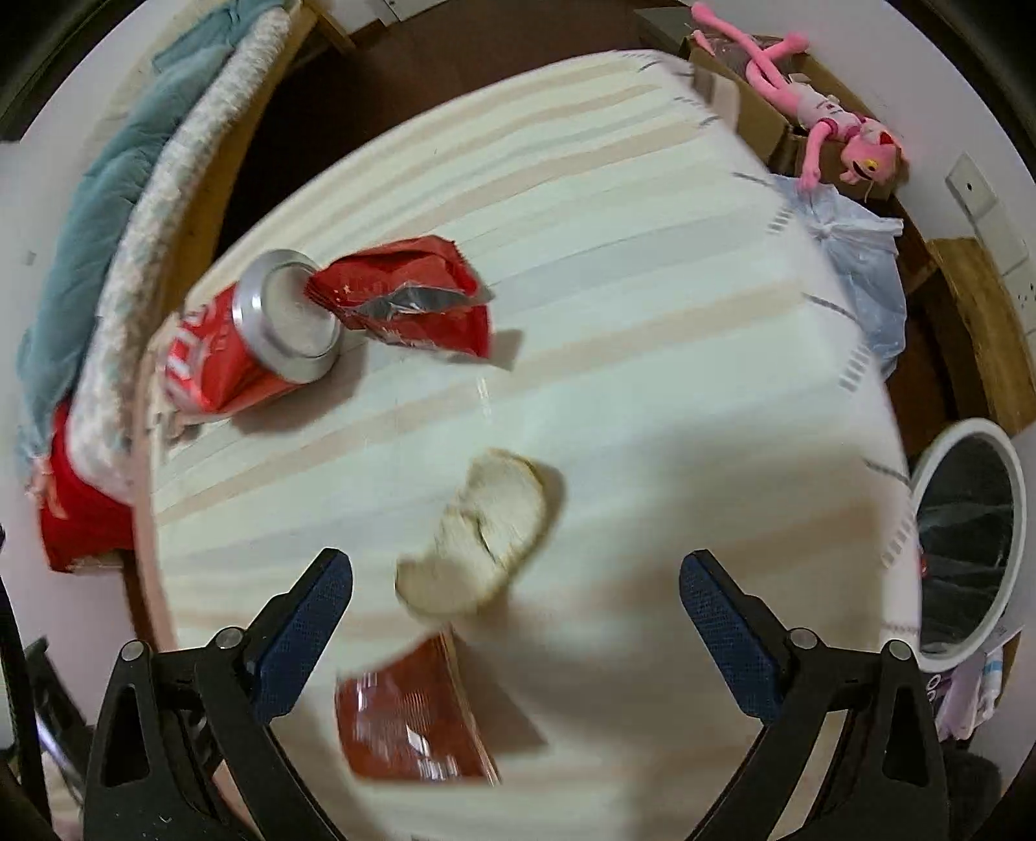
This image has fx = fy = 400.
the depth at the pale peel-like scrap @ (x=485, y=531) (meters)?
roughly 0.143 m
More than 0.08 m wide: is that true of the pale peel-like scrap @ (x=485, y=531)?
nope
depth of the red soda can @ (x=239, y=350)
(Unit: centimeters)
roughly 13.3 cm
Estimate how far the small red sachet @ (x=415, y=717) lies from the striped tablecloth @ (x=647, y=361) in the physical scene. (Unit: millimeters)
roughly 156 mm
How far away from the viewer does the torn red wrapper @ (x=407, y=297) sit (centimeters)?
roughly 12.9 cm
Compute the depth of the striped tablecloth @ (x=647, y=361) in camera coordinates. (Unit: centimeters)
roughly 13.4 cm
